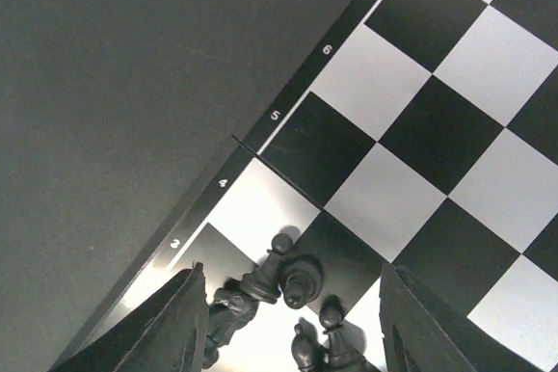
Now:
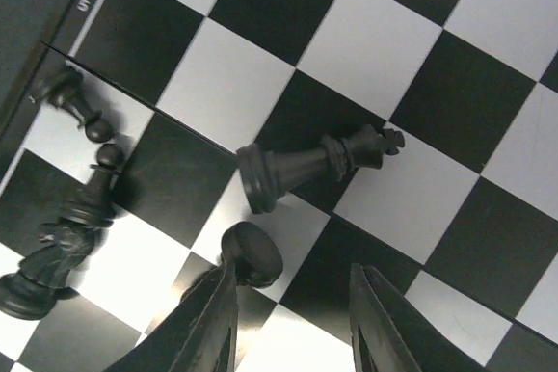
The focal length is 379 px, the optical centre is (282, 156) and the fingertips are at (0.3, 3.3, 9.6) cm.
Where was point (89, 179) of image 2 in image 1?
[264, 261]
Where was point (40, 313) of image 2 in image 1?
[209, 364]
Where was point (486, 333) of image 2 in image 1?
out of view
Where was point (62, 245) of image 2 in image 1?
[234, 310]
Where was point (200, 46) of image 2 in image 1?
[368, 165]
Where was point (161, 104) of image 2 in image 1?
[328, 206]
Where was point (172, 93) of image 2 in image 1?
[338, 199]
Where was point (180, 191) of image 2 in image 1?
[334, 280]
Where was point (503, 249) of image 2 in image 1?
out of view
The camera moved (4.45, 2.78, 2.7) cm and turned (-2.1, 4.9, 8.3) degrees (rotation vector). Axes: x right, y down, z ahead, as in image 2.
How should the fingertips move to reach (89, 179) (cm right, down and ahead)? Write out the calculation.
In image 1: (264, 261)
Lens distortion: small
With the camera's turn undone = (264, 261) rotated by (2.1, -4.9, -8.3) degrees = (246, 251)
Parallax in x = 246 - 89 = 157 px
Pixels from centre = 246 - 282 = -36 px
Depth = (focal length * move right - pixels from centre * move ahead) / parallax = (379 * 4.45 - (-36) * 2.7) / 157 = (1686.55 - (-97.2)) / 157 = 1783.75 / 157 = 11.4 cm
Right of the camera = (x - centre x) * depth / focal length = (89 - 282) * 11.4 / 379 = -5.8 cm
Down from the camera = (y - centre y) * depth / focal length = (179 - 156) * 11.4 / 379 = 0.7 cm
Offset = (right, down, depth) - fingertips = (-5.8, 0.7, 11.4) - (0.3, 3.3, 9.6) = (-6.1, -2.6, 1.8) cm
If I closed now, would that point be between the fingertips? no
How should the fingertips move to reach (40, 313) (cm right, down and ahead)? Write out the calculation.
In image 1: (209, 364)
Lens distortion: small
With the camera's turn undone = (209, 364) rotated by (2.1, -4.9, -8.3) degrees = (207, 360)
Parallax in x = 207 - 40 = 167 px
Pixels from centre = 207 - 282 = -75 px
Depth = (focal length * move right - pixels from centre * move ahead) / parallax = (379 * 4.45 - (-75) * 2.7) / 167 = (1686.55 - (-202.5)) / 167 = 1889.05 / 167 = 11.3 cm
Right of the camera = (x - centre x) * depth / focal length = (40 - 282) * 11.3 / 379 = -7.2 cm
Down from the camera = (y - centre y) * depth / focal length = (313 - 156) * 11.3 / 379 = 4.7 cm
Offset = (right, down, depth) - fingertips = (-7.2, 4.7, 11.3) - (0.3, 3.3, 9.6) = (-7.5, 1.4, 1.7) cm
If I closed now, would that point be between the fingertips? no
